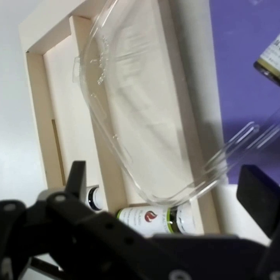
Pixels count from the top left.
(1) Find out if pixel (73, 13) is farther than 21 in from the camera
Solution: No.
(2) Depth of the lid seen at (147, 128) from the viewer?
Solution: 25.7 cm.
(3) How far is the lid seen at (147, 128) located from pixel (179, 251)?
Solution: 17.3 cm.
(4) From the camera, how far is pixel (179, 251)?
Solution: 9.1 cm.
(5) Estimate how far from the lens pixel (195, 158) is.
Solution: 21.7 cm.
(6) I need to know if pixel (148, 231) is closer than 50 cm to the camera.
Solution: Yes.
